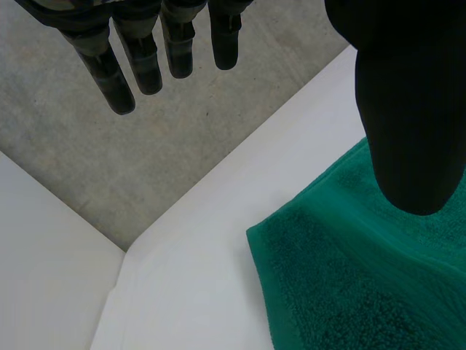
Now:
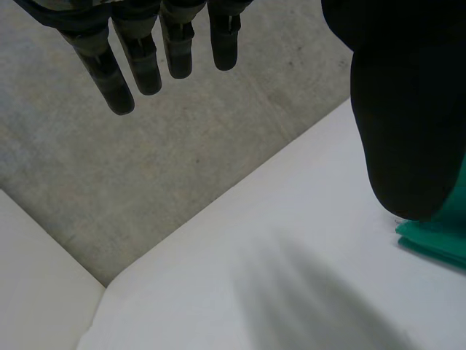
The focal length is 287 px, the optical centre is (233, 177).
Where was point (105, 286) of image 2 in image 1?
[124, 251]
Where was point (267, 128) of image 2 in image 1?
[277, 73]
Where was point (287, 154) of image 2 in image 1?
[302, 97]
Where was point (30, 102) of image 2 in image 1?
[26, 61]
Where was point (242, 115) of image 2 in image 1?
[250, 60]
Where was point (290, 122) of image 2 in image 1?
[301, 64]
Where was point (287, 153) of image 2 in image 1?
[302, 96]
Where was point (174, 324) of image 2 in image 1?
[204, 263]
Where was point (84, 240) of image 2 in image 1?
[98, 205]
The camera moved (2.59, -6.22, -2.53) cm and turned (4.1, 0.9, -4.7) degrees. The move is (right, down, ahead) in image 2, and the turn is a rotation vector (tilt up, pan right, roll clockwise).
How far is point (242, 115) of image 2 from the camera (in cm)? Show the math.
Same point in image 1: (250, 60)
Lens distortion: small
Corrected for the turn = (250, 60) rotated by (-4.1, -0.9, 4.7) degrees = (254, 85)
Parallax in y = 85 - 115 = -30 px
Pixels from centre = 85 - 177 = -92 px
Depth = (focal length × move down - pixels from centre × move ahead) / parallax = (287 × (-6.22) - (-92) × (-2.53)) / (-30) = (-1785.14 - 232.76) / (-30) = -2017.9 / (-30) = 67.3 cm
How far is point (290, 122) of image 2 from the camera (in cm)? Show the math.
Same point in image 1: (301, 64)
Lens distortion: small
Corrected for the turn = (301, 64) rotated by (-4.1, -0.9, 4.7) degrees = (303, 93)
Parallax in y = 93 - 122 = -29 px
Pixels from centre = 93 - 177 = -84 px
Depth = (focal length × move down - pixels from centre × move ahead) / parallax = (287 × (-6.22) - (-84) × (-2.53)) / (-29) = (-1785.14 - 212.52) / (-29) = -1997.66 / (-29) = 68.9 cm
